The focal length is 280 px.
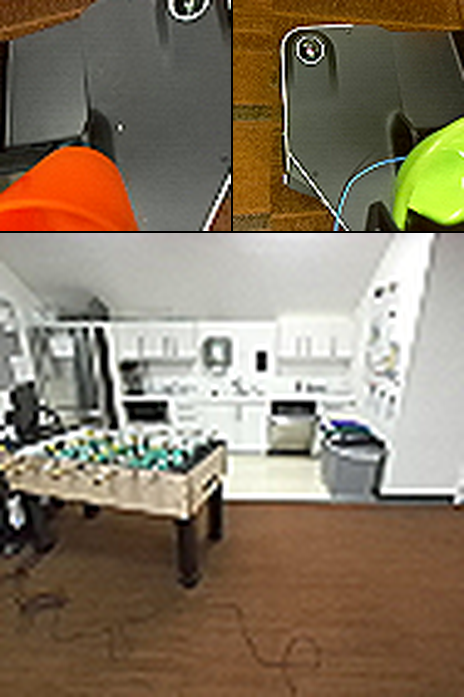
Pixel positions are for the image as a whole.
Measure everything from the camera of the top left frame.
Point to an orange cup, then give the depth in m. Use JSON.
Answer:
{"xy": [51, 217], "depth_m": 0.150}

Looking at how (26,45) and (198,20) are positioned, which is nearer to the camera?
(198,20)

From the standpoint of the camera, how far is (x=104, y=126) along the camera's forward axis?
0.43 metres

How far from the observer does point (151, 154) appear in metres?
0.41

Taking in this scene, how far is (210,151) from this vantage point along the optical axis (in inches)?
15.15

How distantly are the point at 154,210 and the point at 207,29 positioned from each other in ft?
0.86

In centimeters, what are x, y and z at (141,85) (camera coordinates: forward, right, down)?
(43.1, 3.9, -4.4)

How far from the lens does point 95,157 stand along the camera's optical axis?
0.18m

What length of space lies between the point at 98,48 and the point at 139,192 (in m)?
0.24

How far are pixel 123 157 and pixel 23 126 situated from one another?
0.719ft

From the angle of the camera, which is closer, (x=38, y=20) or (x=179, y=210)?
(x=179, y=210)

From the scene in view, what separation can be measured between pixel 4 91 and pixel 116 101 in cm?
24.6

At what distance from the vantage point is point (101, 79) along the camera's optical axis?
17.83 inches

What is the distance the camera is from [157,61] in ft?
1.41

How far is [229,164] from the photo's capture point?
1.228 feet

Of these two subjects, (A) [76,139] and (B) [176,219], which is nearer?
(B) [176,219]

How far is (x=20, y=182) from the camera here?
0.13 metres

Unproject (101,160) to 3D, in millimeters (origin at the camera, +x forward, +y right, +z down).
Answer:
(181, -9, 29)
